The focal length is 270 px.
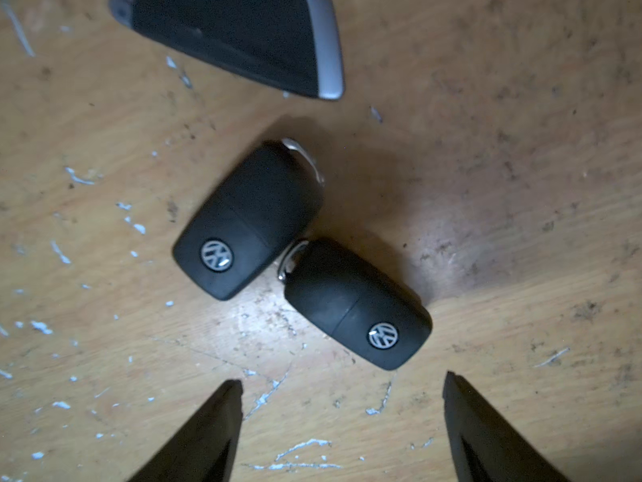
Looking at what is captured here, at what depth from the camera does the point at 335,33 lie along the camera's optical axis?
0.09 metres

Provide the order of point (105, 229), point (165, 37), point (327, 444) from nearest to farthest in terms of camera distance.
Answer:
point (165, 37) < point (105, 229) < point (327, 444)

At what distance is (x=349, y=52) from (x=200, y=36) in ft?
0.17

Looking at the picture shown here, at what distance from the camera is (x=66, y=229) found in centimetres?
13.0

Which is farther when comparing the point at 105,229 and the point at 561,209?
the point at 105,229

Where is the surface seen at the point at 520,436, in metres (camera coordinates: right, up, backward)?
(0.051, -0.046, -0.066)

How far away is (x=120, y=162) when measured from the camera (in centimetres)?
11.8

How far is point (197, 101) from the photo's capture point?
107 mm

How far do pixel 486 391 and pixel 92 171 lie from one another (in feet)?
0.69

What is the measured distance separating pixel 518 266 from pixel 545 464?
7.6 centimetres

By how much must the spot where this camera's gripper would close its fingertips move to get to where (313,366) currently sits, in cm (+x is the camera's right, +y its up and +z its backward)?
(-1.0, -1.1, -4.5)

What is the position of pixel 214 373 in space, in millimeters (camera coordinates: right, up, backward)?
(-56, -66, -148)

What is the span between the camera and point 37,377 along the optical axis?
6.33 inches

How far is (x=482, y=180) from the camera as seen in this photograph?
0.345 ft

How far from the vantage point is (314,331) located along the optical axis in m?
0.13

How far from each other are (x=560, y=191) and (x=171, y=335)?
189 mm

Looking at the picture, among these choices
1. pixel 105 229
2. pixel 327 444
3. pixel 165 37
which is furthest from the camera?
pixel 327 444

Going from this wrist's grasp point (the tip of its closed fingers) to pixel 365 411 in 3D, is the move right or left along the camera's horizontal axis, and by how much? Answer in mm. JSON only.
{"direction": "right", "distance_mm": 18}

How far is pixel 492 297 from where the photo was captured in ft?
0.39

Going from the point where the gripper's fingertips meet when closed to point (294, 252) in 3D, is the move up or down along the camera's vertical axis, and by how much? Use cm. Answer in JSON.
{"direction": "up", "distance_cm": 4.5}

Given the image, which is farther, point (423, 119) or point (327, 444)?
point (327, 444)

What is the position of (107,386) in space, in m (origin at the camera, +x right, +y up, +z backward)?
(-0.118, -0.075, -0.158)

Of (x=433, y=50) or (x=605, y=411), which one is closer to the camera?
(x=433, y=50)

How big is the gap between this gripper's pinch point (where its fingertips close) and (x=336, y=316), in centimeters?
2.5

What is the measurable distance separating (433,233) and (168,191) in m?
0.12

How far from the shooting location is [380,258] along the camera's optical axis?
0.12m

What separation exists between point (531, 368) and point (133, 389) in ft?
0.69
